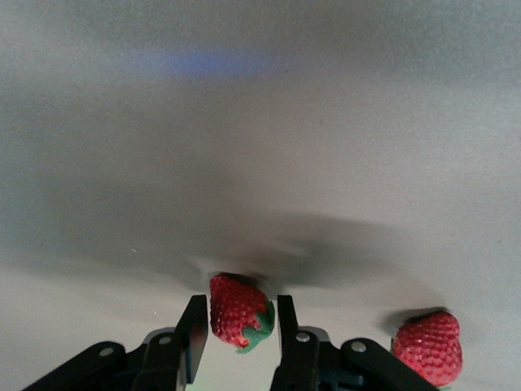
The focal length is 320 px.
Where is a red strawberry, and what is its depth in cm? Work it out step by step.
Location: (241, 309)
Opposite edges: (211, 293), (268, 335)
Size in the image = √((268 − 211)² + (335 − 293)²) = 71 px
Actual size ≈ 3.5 cm
Distance from the camera = focal length × actual size ÷ size in the image = 320 × 3.5 ÷ 71 = 15.8 cm
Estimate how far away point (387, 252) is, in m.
0.139
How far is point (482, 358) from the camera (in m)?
0.179
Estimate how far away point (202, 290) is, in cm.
17.9
